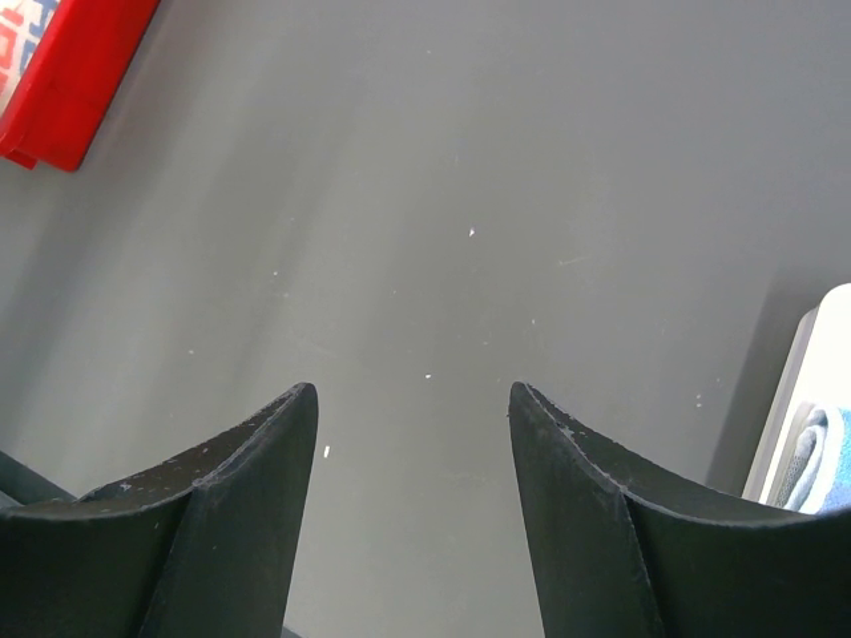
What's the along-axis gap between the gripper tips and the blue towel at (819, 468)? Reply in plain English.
That'd be 23 mm.

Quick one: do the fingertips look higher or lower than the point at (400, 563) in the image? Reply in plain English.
The fingertips are higher in the image.

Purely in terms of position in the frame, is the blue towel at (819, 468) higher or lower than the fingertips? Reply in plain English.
The blue towel at (819, 468) is lower in the frame.

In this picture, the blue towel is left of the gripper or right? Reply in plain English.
Right, as far as I can tell.

